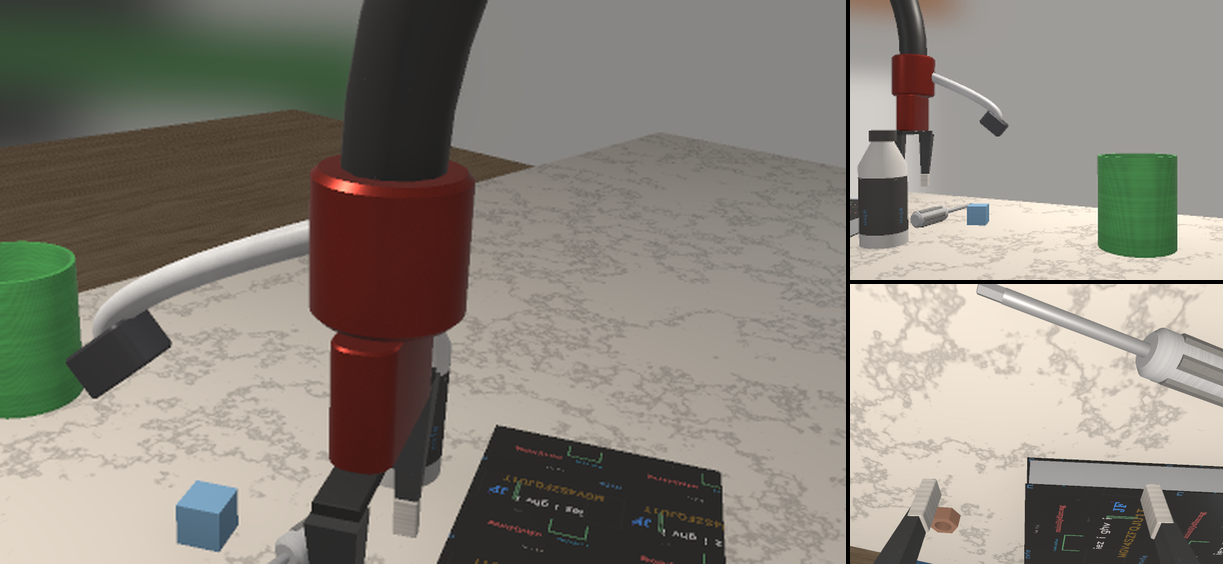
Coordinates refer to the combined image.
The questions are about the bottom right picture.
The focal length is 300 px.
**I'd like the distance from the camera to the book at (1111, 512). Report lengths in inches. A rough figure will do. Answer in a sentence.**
From the lens, the book at (1111, 512) is about 7 inches away.

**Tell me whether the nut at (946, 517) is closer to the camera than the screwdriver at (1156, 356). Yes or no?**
no

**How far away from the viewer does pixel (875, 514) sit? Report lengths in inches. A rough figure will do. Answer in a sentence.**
In camera coordinates, pixel (875, 514) has a depth of 9 inches.

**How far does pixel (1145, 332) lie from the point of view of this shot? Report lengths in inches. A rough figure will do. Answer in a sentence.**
The image puts pixel (1145, 332) at a depth of 5 inches.

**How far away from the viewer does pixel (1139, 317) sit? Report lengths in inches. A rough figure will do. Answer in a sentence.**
Judging by eye, pixel (1139, 317) is 5 inches from the camera.

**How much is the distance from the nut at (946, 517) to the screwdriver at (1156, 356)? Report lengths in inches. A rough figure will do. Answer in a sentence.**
The screwdriver at (1156, 356) lies at a distance from the nut at (946, 517) of about 7 inches.

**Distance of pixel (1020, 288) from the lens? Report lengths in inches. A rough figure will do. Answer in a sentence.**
The camera is separated from pixel (1020, 288) by 5 inches.

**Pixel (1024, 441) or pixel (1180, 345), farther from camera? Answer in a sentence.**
Looking at pixel (1024, 441) and pixel (1180, 345), the one further back is pixel (1024, 441).

